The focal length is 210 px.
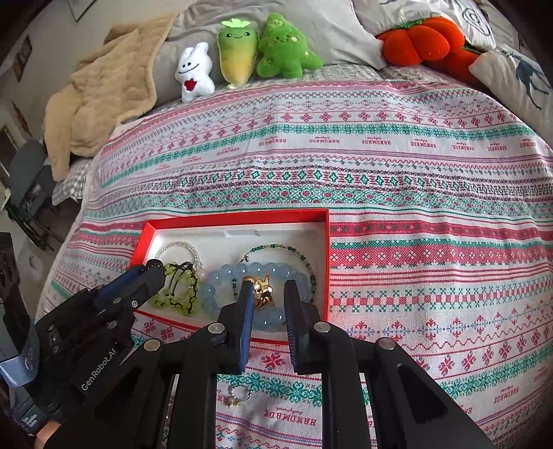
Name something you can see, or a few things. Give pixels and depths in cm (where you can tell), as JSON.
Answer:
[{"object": "gold ring", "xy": [262, 289]}, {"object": "gold charm", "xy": [238, 395], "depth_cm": 14.2}]

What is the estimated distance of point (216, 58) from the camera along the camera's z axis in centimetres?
43.9

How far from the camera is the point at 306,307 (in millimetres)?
90

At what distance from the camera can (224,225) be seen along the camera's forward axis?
0.185 metres

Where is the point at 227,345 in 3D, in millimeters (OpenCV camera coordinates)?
(-16, 42, 72)

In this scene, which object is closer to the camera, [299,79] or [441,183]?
[441,183]

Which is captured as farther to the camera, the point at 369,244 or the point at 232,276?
the point at 369,244

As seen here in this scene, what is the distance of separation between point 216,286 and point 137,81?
2.797ft

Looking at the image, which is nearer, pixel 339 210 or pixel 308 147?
pixel 339 210

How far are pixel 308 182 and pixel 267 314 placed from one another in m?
0.159

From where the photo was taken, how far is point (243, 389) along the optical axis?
0.145 m

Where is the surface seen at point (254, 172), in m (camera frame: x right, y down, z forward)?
(-0.019, -0.073, 0.246)

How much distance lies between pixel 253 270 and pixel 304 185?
12.5 cm

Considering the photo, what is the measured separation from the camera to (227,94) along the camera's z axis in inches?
14.10

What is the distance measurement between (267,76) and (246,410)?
0.630 metres

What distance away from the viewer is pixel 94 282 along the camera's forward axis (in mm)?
228

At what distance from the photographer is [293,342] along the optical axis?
0.074m

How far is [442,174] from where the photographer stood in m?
0.204
